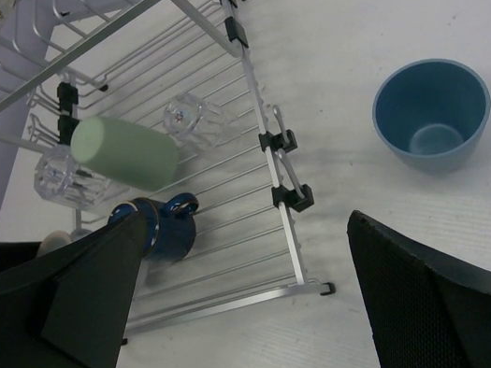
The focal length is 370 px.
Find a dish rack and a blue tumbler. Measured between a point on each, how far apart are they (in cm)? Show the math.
Dish rack: at (251, 78), depth ≈ 39.7 cm
Blue tumbler: at (432, 112), depth ≈ 34.0 cm
Gap in the image plane ≈ 17.4 cm
Depth gap = 39.7 - 34.0 = 5.7 cm
Distance = √(gap in the image plane² + depth gap²) = √(17.4² + 5.7²) = 18.3 cm
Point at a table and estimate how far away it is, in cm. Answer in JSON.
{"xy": [409, 13], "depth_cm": 40.0}
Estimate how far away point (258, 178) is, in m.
0.443
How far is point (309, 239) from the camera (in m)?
0.394
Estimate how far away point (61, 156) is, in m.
0.426
